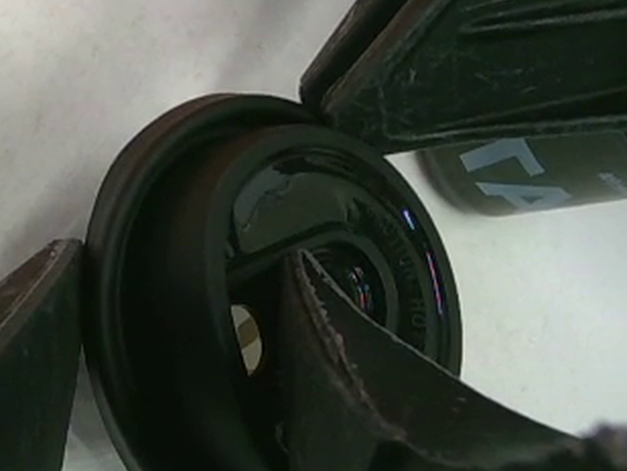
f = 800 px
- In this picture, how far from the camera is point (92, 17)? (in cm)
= 24.9
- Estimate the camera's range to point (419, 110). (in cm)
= 16.8
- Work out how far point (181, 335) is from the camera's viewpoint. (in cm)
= 13.0
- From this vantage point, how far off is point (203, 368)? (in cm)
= 12.9
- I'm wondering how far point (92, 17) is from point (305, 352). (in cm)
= 18.4
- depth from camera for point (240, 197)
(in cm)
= 14.0
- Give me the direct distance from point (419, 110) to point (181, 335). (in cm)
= 7.1
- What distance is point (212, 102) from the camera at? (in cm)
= 15.3
